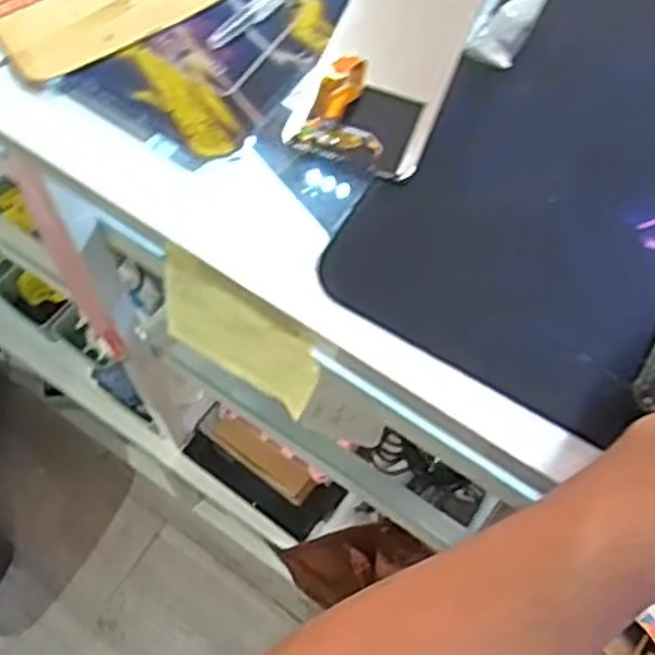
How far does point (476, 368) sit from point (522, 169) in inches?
4.67

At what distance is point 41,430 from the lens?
144.0 centimetres

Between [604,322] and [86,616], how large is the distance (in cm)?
114.7

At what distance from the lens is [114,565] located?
1.378 m

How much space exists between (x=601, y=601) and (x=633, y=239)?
206 mm

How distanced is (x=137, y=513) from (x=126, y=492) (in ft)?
0.128

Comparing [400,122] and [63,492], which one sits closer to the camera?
[400,122]

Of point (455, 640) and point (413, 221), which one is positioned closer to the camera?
point (455, 640)

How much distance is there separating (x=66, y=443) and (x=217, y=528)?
0.971ft

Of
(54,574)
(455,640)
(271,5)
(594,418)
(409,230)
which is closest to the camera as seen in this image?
(455,640)

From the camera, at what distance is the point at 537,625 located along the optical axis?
0.288 m

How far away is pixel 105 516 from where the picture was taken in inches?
55.17

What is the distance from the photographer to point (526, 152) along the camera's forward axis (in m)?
0.443

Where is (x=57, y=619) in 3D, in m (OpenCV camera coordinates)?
(-0.419, 0.452, 1.328)

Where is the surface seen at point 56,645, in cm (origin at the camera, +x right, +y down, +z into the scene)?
(-41.6, 48.7, 131.6)

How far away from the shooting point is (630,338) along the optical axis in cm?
40.6

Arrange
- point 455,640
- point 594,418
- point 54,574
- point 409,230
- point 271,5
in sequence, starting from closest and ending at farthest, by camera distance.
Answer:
point 455,640
point 594,418
point 409,230
point 271,5
point 54,574

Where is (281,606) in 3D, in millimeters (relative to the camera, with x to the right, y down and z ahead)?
(-72, 435, 1337)

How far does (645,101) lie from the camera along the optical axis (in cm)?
45.3

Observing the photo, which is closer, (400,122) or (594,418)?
(594,418)

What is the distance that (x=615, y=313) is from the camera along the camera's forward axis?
41.3cm

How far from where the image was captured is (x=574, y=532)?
293mm

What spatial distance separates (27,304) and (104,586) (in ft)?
1.586
